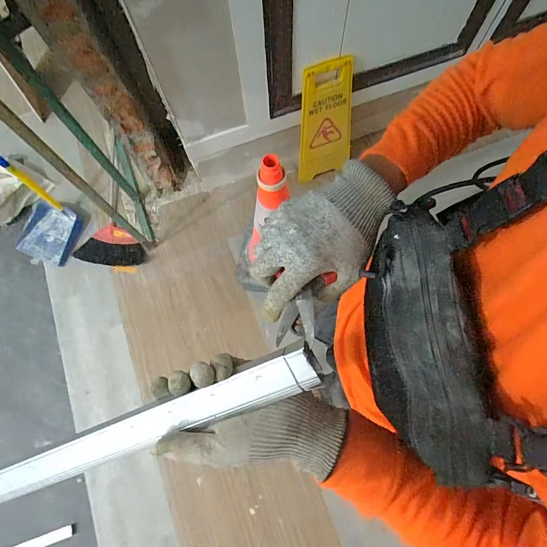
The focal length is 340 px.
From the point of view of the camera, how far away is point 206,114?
142.6 cm

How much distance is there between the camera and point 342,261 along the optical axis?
328mm

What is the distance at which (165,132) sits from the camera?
5.365 ft

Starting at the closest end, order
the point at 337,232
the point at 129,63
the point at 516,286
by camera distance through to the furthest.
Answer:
1. the point at 516,286
2. the point at 337,232
3. the point at 129,63

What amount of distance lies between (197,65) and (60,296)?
1.260 meters

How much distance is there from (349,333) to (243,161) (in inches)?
56.87

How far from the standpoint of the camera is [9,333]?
183.0 cm

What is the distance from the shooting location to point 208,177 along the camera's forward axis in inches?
70.66

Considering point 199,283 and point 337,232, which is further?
point 199,283

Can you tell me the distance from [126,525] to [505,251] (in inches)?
72.42

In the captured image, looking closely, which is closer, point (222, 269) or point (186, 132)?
point (186, 132)

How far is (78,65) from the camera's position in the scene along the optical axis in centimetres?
120.8

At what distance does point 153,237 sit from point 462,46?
5.854 feet

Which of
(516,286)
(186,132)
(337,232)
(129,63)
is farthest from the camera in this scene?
(186,132)

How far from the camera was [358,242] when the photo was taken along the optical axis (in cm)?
32.6

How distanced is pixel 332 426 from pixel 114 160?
2.185 m

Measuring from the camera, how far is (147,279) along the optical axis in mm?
1765

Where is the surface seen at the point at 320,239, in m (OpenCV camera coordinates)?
(0.044, -0.032, 0.317)

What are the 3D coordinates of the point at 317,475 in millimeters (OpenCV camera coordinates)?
(40, 182, 309)

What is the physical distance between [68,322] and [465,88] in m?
1.887

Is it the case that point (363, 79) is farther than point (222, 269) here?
No

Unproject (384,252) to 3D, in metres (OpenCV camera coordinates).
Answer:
(0.107, -0.020, 0.327)

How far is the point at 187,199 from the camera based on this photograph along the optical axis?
73.47 inches
